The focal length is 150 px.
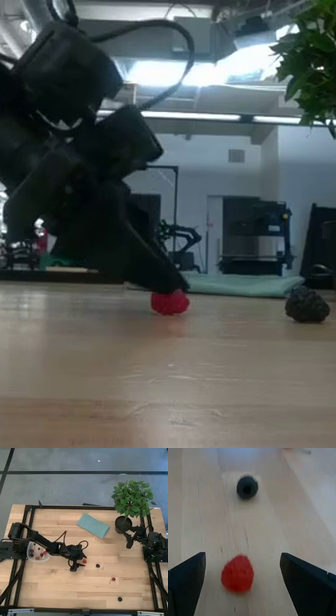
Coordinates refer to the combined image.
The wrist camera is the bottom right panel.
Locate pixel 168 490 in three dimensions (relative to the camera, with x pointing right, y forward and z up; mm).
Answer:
(-92, 155, 46)

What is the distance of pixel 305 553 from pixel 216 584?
3.27 inches

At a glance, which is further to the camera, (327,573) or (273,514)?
(273,514)

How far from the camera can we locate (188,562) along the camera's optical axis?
8.0 centimetres

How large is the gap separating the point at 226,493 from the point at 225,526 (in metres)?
0.045

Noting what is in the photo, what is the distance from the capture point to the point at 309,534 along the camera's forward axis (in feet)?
0.510

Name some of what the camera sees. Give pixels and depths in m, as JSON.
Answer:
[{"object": "red raspberry", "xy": [237, 572], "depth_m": 0.106}, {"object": "dark berry", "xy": [247, 486], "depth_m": 0.161}]

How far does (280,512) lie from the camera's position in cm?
16.5

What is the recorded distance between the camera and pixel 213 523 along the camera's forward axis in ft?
0.466

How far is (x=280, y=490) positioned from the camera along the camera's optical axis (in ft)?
0.602

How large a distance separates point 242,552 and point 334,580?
0.075 m

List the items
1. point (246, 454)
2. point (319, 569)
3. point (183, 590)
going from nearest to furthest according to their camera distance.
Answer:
point (183, 590)
point (319, 569)
point (246, 454)

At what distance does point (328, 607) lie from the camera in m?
0.066

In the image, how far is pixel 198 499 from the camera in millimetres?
155

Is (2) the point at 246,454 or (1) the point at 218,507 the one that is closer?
(1) the point at 218,507

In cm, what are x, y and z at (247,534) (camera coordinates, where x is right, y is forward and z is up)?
(-0.5, 14.3, -0.2)

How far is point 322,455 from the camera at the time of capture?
24.3 centimetres
